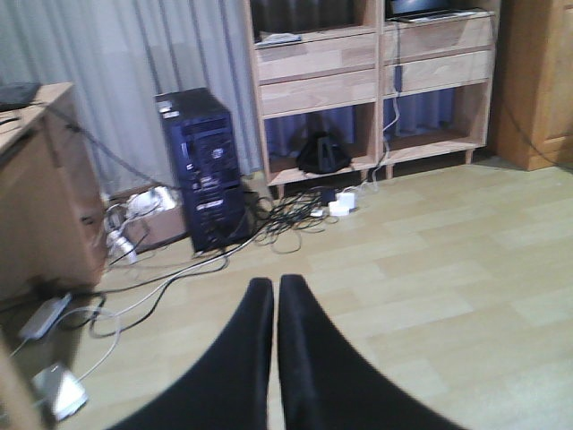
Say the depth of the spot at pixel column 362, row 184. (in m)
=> 2.346 m
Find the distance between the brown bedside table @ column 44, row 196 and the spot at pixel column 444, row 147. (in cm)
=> 193.0 cm
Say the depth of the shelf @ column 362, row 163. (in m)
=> 2.324 m
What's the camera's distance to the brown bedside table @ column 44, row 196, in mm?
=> 1606 mm
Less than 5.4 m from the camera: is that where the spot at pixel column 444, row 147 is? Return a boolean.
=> True
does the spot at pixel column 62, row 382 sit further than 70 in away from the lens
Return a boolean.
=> False
